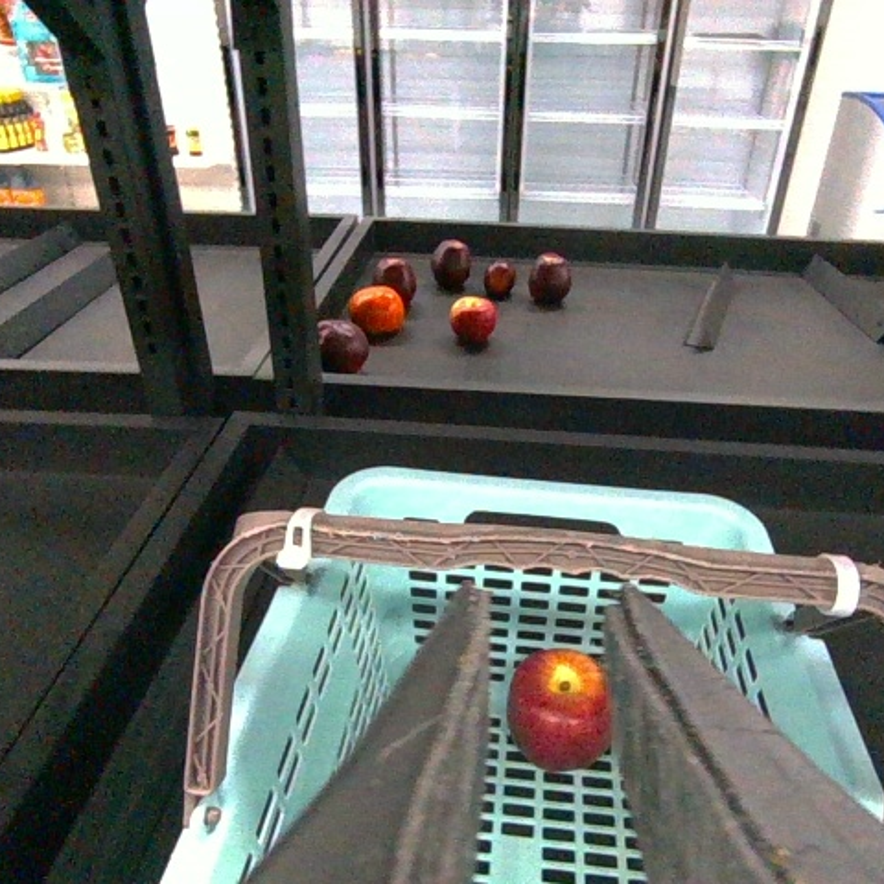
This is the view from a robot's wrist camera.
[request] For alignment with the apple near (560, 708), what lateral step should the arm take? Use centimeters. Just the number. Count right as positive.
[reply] 4.3
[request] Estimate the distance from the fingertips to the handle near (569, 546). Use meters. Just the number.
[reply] 0.182
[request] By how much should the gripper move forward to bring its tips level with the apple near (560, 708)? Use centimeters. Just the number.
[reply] 23.0
